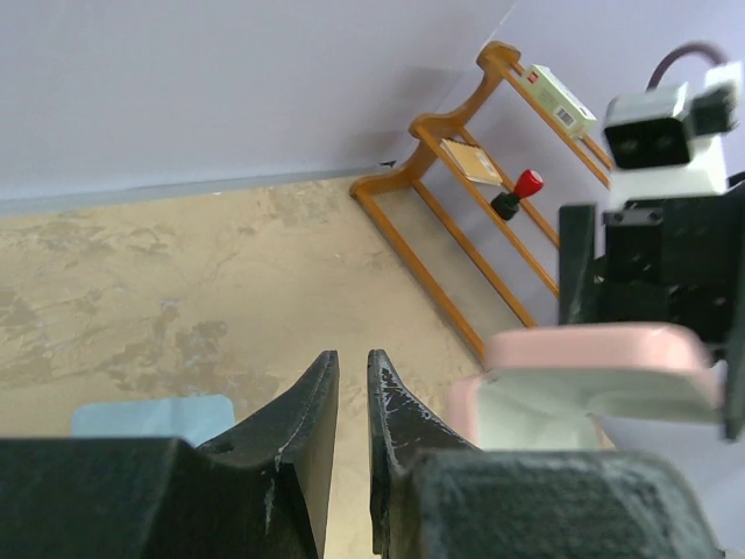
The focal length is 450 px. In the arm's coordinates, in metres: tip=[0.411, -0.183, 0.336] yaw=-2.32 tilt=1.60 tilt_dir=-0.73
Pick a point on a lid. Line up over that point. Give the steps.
Lid: pixel (552, 377)
Where the gripper would land: below the picture
Gap right in the picture: about 0.086 m
Gap up in the picture: about 0.015 m
Picture right, in the arm's axes = (cos(yaw), sin(yaw)) = (cos(-2.32), sin(-2.32)) = (-0.681, -0.732)
Picture up, in the arm's axes = (-sin(yaw), cos(yaw)) = (0.732, -0.681)
Move = gap right * picture right + gap up * picture up = 0.086 * (-0.681, -0.732) + 0.015 * (0.732, -0.681) = (-0.048, -0.073) m
Target = tip + move = (0.411, -0.183) + (-0.048, -0.073) = (0.363, -0.256) m
Distance to move = sqrt((-0.048)^2 + (-0.073)^2) = 0.087 m
Lined up before the move (within 0.02 m)? 0.087 >= 0.02, so no
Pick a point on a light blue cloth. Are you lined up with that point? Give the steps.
Light blue cloth: pixel (198, 418)
Where the gripper would land: below the picture
Gap right in the picture: about -0.001 m
Gap up in the picture: about 0.122 m
Picture right, in the arm's axes = (cos(yaw), sin(yaw)) = (cos(-2.32), sin(-2.32)) = (-0.681, -0.732)
Picture up, in the arm's axes = (-sin(yaw), cos(yaw)) = (0.732, -0.681)
Move = gap right * picture right + gap up * picture up = -0.001 * (-0.681, -0.732) + 0.122 * (0.732, -0.681) = (0.090, -0.082) m
Target = tip + move = (0.411, -0.183) + (0.090, -0.082) = (0.501, -0.265) m
Distance to move = sqrt(0.090^2 + (-0.082)^2) = 0.122 m
Lined up (within 0.02 m)? 0.122 >= 0.02, so no
